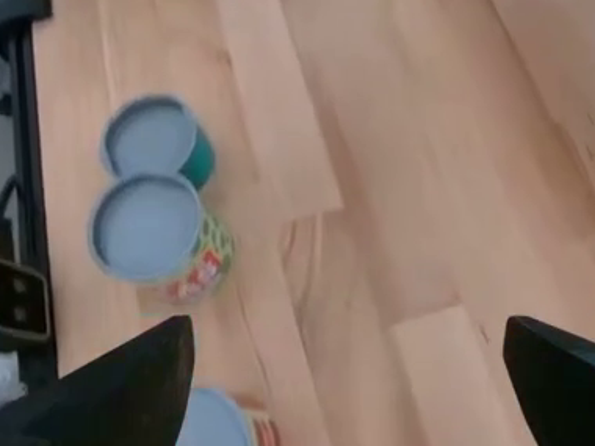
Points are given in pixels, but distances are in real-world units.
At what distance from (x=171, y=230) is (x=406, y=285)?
0.133 m

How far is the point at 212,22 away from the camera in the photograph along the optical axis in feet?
1.265

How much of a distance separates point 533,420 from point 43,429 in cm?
8.4

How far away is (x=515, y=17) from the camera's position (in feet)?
1.114

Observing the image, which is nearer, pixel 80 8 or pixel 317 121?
pixel 317 121

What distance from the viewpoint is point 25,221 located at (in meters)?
0.349

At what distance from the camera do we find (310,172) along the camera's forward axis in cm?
32.5

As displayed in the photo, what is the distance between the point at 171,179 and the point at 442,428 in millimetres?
193

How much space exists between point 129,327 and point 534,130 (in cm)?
27.4

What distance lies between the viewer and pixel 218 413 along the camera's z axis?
0.748 ft

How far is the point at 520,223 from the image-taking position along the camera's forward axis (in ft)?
0.947

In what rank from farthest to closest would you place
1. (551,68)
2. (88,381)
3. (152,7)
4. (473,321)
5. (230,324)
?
(152,7), (551,68), (230,324), (473,321), (88,381)

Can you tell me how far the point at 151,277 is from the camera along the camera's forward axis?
10.13 inches

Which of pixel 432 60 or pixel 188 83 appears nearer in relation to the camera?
pixel 432 60

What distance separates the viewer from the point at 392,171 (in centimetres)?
31.5

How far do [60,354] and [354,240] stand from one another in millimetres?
193

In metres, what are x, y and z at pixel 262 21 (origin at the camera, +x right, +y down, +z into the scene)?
(-0.025, -0.146, 0.377)

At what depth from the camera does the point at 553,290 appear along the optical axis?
0.272 m

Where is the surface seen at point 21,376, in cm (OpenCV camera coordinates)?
(-16.7, 9.3, 30.6)

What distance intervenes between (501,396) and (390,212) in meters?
0.119

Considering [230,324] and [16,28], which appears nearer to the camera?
[230,324]

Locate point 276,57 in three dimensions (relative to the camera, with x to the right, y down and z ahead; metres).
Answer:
(-0.014, -0.116, 0.363)

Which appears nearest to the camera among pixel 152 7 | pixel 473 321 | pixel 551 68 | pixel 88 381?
pixel 88 381
